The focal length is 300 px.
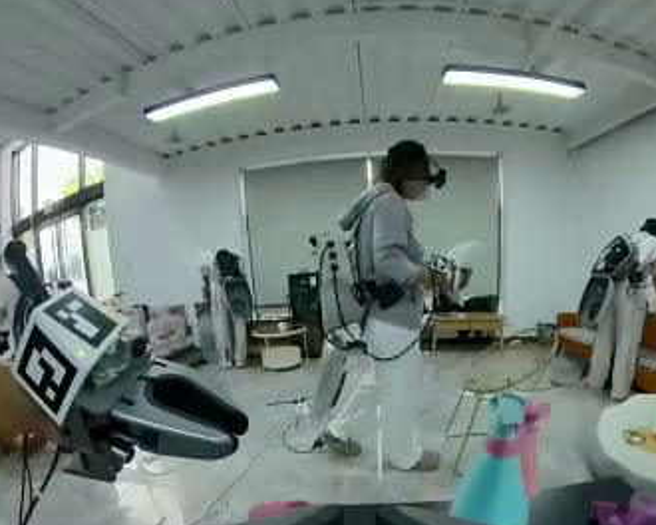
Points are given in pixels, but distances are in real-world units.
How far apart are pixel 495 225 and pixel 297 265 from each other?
2.830 meters

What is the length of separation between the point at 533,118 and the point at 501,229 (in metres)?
1.527

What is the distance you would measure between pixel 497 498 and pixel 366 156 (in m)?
4.276

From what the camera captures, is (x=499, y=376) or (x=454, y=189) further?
(x=454, y=189)

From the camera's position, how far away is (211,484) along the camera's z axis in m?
1.309

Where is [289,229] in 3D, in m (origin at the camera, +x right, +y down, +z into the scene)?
(-0.534, -0.460, 4.308)

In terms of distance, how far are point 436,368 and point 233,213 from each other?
3.389m

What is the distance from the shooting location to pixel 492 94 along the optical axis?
10.017 feet

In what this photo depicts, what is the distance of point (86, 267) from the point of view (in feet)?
16.579

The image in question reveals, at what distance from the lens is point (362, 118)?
3.865 meters

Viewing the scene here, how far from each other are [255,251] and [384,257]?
3.415 meters

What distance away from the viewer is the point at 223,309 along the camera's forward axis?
139.95 inches

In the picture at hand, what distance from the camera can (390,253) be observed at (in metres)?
1.203

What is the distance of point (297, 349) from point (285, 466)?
195.6 cm

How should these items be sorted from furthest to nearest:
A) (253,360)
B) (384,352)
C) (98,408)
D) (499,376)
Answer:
(253,360) → (499,376) → (384,352) → (98,408)

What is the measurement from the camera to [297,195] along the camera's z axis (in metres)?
4.302

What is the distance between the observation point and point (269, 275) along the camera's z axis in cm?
434.0

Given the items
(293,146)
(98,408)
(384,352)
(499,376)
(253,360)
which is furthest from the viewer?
(293,146)

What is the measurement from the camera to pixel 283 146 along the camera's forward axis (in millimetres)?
4240

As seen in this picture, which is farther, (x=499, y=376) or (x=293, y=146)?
(x=293, y=146)

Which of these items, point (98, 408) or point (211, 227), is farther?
point (211, 227)

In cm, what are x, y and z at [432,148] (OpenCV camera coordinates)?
(134.0, -157.2, 397.4)

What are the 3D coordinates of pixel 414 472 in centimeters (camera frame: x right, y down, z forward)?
(46.7, 111.8, 131.6)
